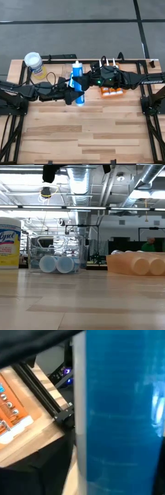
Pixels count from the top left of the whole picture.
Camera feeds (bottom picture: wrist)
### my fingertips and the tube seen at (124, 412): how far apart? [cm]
Distance is 5.2 centimeters.

